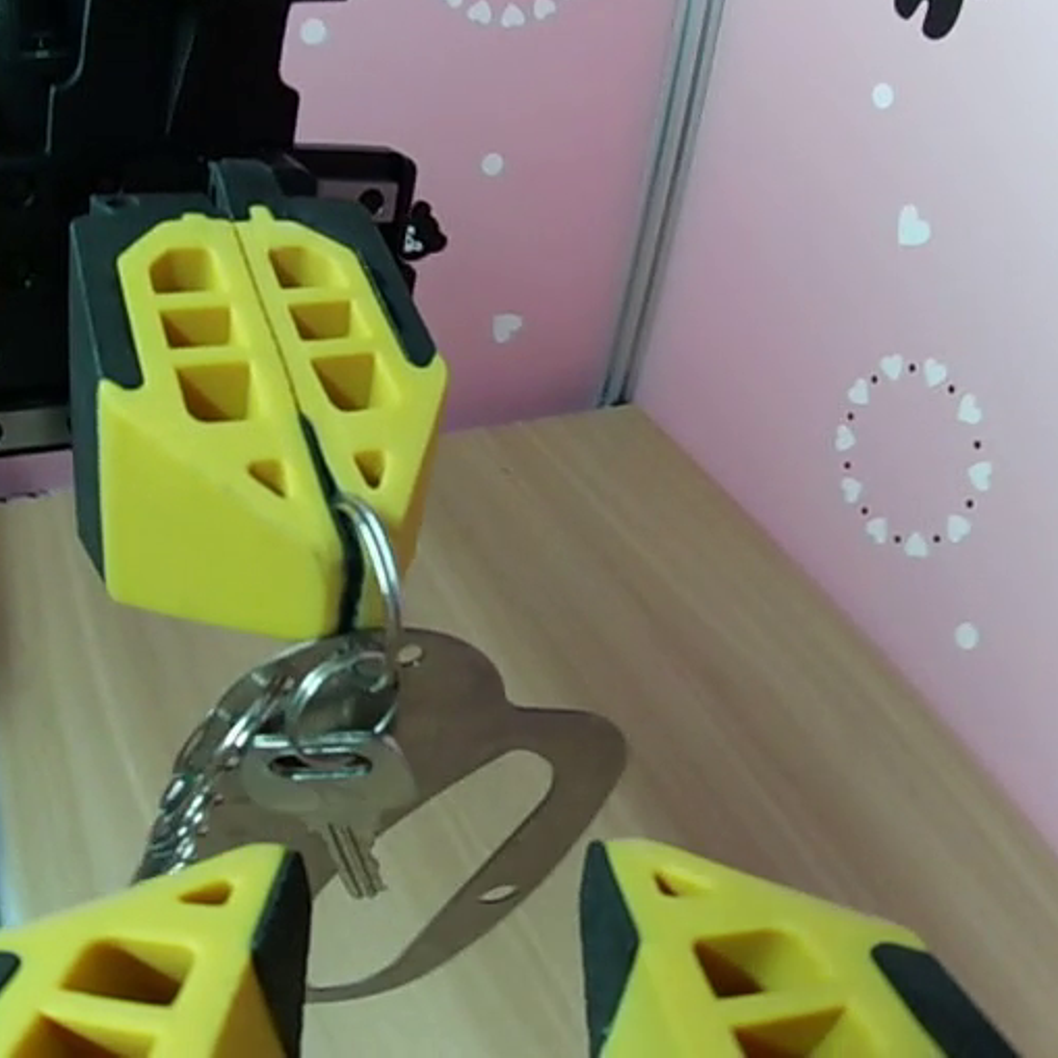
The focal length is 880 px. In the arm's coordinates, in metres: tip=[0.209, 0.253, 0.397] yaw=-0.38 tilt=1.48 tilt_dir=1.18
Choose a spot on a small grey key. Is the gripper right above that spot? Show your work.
Small grey key: at (346, 828)
Spot straight below the gripper: below the picture
Offset right in the picture ≈ -0.012 m
Offset up in the picture ≈ 0.018 m
Picture right, in the arm's axes = (cos(yaw), sin(yaw)) = (cos(-0.38), sin(-0.38)) = (0.929, -0.371)
Picture up, in the arm's axes = (-sin(yaw), cos(yaw)) = (0.371, 0.929)
Move = offset right × picture right + offset up × picture up = -0.012 × (0.929, -0.371) + 0.018 × (0.371, 0.929) = (-0.004, 0.021) m
Target = tip + move = (0.209, 0.253) + (-0.004, 0.021) = (0.205, 0.274) m
Length of the move = √((-0.004)² + 0.021²) = 0.021 m
Lined up (within 0.02 m)? 0.021 ≥ 0.02, so no
